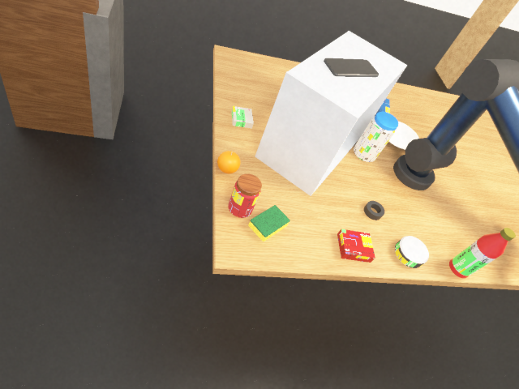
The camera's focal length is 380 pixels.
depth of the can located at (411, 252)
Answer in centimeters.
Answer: I'd say 99.6 centimeters.
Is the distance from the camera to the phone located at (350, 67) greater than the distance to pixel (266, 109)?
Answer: nope
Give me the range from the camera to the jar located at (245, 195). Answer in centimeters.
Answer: I'd say 89.1 centimeters.
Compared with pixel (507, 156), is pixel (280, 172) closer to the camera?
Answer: yep
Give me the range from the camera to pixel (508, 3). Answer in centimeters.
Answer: I'd say 321.6 centimeters.
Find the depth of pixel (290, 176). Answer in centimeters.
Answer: Somewhere near 107.5 centimeters.
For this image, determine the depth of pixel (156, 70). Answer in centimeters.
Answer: Roughly 276.1 centimeters from the viewpoint.
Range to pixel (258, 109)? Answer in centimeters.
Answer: It's 125.8 centimeters away.
